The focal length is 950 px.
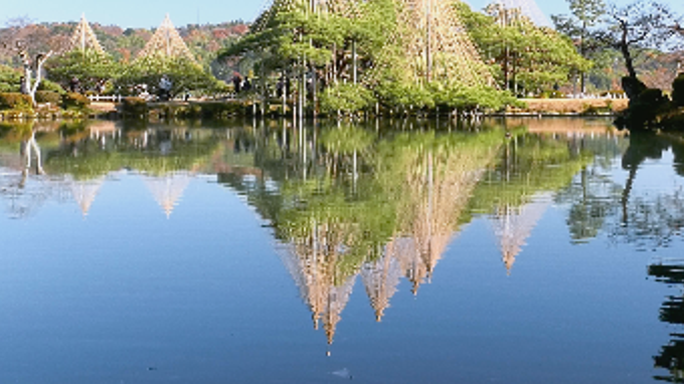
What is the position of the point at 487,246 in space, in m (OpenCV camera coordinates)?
(1.18, 0.43, 7.87)

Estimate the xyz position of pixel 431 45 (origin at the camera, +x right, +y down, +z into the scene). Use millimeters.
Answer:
(3535, -5862, 37556)

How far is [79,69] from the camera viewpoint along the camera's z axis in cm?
4810

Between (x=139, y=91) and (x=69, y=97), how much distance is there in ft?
15.0

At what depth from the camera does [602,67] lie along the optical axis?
53031mm

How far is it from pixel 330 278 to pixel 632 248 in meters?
2.71

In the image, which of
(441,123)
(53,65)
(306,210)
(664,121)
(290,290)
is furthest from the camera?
(53,65)

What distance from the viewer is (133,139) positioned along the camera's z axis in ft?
82.3

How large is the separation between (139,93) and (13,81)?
21.5ft

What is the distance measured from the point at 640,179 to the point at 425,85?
22730 mm

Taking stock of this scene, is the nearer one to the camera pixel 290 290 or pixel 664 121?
pixel 290 290

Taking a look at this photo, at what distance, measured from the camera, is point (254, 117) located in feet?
125

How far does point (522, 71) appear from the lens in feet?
158

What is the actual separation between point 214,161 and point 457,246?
9.70 metres

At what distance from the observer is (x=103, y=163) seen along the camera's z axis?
16.6m

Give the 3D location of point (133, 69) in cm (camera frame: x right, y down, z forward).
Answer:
(-1030, -609, 4647)

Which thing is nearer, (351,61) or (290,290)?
(290,290)

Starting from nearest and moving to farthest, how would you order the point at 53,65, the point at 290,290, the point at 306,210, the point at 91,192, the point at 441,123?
the point at 290,290, the point at 306,210, the point at 91,192, the point at 441,123, the point at 53,65

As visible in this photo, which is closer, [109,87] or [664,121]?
[664,121]

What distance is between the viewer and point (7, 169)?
15.5 meters

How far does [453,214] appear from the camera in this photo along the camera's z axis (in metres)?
9.82

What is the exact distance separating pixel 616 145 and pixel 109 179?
492 inches

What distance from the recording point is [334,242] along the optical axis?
314 inches
